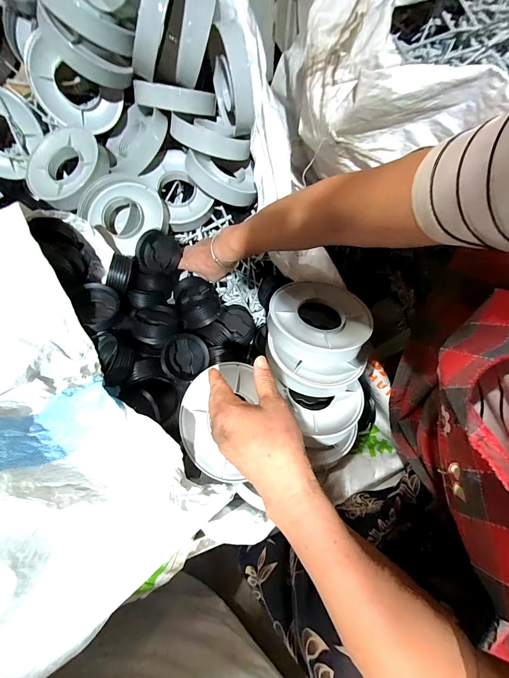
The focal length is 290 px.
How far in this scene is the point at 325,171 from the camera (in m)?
0.504

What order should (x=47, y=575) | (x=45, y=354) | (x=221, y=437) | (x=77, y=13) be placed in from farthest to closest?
1. (x=77, y=13)
2. (x=45, y=354)
3. (x=47, y=575)
4. (x=221, y=437)

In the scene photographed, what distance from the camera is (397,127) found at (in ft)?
1.382

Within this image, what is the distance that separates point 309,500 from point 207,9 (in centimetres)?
76.4

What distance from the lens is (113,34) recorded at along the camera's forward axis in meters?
0.479

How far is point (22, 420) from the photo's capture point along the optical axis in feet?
1.160

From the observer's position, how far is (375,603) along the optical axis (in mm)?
204

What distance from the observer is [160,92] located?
52.9 cm

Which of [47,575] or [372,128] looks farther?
[372,128]

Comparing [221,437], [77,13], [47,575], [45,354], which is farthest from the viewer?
[77,13]

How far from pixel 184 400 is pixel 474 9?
81.6cm

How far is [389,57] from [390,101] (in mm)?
80

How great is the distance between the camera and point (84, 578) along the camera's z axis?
0.335 metres

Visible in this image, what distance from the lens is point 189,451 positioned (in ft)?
1.322

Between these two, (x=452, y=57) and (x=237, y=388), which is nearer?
(x=237, y=388)

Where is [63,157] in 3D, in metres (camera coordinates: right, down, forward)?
(-0.383, -0.362, 0.574)

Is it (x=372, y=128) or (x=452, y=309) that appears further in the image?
(x=372, y=128)

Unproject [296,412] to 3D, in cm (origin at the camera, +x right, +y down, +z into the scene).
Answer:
(6.3, 10.9, 42.4)

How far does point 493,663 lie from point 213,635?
476mm

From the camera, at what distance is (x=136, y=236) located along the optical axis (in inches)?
21.46

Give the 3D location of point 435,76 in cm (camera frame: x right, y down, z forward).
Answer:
(21.1, -30.7, 33.5)

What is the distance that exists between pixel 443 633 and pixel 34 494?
0.364 meters

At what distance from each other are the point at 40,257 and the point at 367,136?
1.631ft
